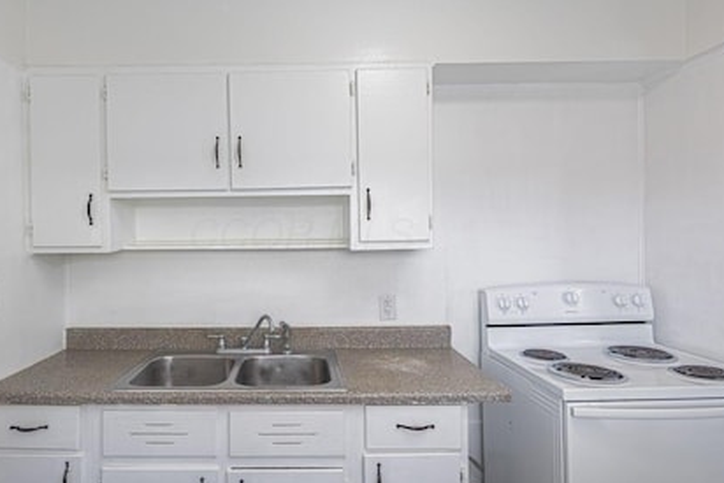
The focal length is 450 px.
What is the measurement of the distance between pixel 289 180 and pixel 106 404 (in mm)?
1065

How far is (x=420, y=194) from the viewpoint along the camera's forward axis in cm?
191

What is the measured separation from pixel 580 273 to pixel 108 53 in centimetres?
241

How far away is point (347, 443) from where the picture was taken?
1.56 m

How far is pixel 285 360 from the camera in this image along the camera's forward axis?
79.0 inches

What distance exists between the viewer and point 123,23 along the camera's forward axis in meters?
1.77

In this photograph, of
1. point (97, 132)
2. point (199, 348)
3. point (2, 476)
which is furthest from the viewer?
point (199, 348)

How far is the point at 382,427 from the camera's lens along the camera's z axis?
5.18ft

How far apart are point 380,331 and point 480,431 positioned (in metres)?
0.72

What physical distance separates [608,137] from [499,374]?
4.19 feet

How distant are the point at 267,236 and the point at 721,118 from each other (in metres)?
1.90

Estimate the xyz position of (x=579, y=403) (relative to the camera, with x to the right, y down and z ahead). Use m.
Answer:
(0.71, 0.54, 1.64)

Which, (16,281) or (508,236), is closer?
(16,281)

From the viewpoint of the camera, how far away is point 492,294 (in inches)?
87.6

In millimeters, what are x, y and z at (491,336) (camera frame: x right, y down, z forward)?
(578, 440, 2216)

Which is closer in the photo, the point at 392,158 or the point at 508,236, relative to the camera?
the point at 392,158

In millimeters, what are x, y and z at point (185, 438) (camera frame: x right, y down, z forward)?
(-613, 675, 1489)

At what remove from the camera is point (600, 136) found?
2386 millimetres

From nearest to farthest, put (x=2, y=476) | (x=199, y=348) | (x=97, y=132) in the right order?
(x=2, y=476) → (x=97, y=132) → (x=199, y=348)

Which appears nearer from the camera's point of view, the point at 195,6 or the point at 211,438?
the point at 211,438

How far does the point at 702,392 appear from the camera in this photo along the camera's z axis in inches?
67.0

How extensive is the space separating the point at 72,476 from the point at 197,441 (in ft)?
1.45

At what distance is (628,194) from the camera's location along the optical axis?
240cm
